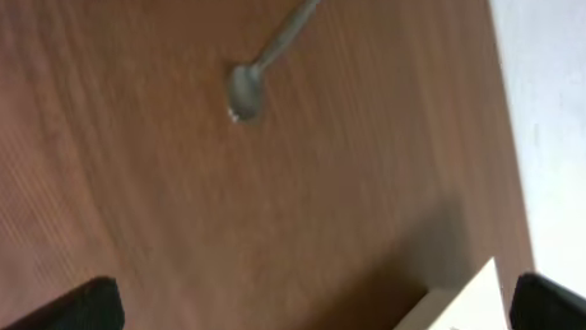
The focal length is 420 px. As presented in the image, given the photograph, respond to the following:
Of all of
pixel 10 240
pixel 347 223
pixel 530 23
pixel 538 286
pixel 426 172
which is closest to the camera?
pixel 538 286

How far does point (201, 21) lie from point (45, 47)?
7.9 centimetres

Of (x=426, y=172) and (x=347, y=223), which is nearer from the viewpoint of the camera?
(x=347, y=223)

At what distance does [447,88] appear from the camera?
1.223ft

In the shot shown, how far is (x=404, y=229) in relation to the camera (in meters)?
0.35

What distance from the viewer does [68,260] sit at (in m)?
0.20

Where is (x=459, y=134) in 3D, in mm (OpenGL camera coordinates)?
(160, 29, -388)

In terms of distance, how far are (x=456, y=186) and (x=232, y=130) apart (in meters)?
0.24

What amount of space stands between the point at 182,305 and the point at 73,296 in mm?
162

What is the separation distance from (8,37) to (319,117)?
0.18 metres

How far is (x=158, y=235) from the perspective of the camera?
227mm

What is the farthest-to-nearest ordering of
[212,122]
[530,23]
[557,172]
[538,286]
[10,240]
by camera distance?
[557,172] → [530,23] → [212,122] → [10,240] → [538,286]

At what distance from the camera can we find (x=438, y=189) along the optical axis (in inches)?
14.67

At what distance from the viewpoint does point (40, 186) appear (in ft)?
0.64

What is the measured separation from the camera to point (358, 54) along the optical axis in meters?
0.30

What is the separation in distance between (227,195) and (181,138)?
0.04 m

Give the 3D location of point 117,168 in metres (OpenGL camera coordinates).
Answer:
(-0.087, -0.002, -0.213)

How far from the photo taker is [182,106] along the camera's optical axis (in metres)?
0.23

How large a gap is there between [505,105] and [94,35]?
1.331 ft

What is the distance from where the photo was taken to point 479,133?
409 millimetres

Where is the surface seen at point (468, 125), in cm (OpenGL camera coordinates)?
(17.3, 3.9, -39.6)

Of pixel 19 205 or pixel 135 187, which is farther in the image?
pixel 135 187

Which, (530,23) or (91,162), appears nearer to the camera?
(91,162)
